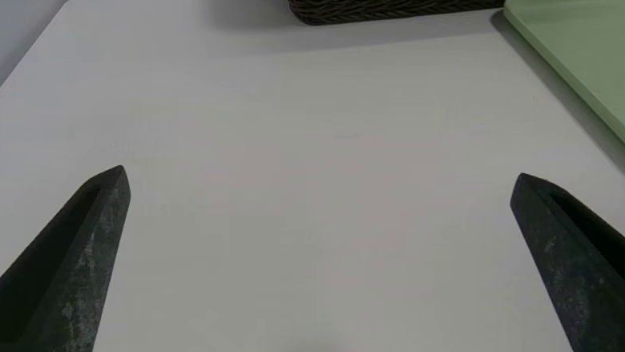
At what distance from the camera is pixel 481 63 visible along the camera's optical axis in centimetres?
39.5

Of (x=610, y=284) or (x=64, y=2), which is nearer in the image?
(x=610, y=284)

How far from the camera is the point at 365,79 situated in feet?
1.272

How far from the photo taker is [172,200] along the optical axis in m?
0.292

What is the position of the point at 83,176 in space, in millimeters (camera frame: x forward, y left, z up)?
(315, 143, 0)

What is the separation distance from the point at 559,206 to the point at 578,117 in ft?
0.831

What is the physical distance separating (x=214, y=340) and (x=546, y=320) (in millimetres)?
140

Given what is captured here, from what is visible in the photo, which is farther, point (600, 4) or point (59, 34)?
point (59, 34)

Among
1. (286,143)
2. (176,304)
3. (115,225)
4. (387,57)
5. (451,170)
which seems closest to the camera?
(115,225)

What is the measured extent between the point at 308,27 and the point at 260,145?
7.21 inches

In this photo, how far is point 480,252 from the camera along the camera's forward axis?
0.817 ft

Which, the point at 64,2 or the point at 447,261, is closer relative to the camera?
the point at 447,261

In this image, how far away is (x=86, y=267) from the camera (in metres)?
0.091

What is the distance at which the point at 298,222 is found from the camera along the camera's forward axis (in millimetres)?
272

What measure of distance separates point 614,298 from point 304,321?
15.2 cm

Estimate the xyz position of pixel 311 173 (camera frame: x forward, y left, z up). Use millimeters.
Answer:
(304, 1, 1)

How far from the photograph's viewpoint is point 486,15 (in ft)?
1.519

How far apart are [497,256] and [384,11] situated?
0.287m

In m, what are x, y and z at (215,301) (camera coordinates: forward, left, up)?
(0.233, 0.045, -0.058)

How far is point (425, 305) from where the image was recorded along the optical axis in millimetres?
226

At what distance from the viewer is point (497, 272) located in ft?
0.783

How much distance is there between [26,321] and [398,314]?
174 millimetres

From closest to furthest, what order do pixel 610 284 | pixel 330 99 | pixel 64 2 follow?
pixel 610 284, pixel 330 99, pixel 64 2
